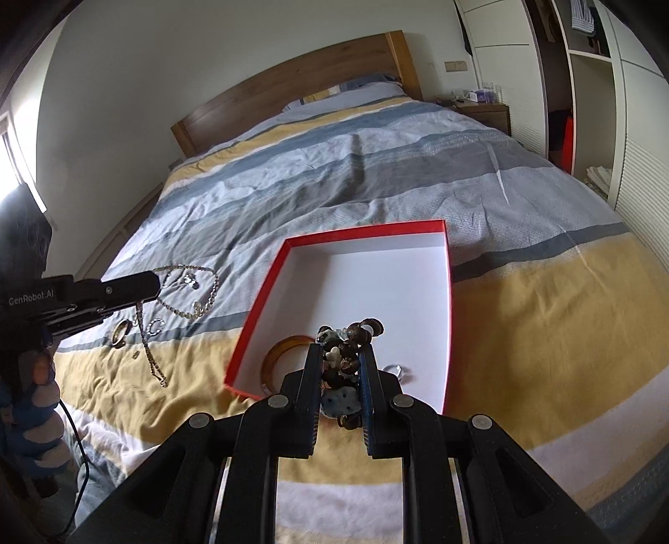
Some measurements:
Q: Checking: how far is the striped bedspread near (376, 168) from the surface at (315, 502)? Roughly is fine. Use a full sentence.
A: In the real scene, the striped bedspread near (376, 168) and the surface at (315, 502) are separated by 542mm, point to point.
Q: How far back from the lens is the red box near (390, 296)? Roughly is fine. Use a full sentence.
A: Judging by eye, the red box near (390, 296) is 266mm from the camera.
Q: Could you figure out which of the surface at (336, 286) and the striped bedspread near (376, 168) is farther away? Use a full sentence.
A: Of the surface at (336, 286) and the striped bedspread near (376, 168), the camera is farther from the striped bedspread near (376, 168).
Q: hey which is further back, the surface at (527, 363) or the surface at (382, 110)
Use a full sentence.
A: Comparing how far the surface at (527, 363) and the surface at (382, 110) are from the camera, the farther is the surface at (382, 110).
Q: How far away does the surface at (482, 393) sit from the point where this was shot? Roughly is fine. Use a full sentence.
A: The photo places the surface at (482, 393) at a depth of 168mm.
